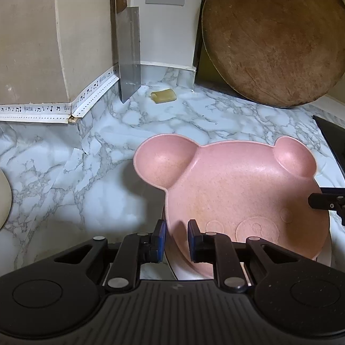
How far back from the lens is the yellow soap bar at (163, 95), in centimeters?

38.8

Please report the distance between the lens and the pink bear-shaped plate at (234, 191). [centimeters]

21.2

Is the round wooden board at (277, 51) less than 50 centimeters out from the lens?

Yes

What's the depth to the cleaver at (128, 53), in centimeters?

33.3

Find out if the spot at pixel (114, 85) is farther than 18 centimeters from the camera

Yes

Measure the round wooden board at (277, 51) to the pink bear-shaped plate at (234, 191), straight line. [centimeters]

34.8

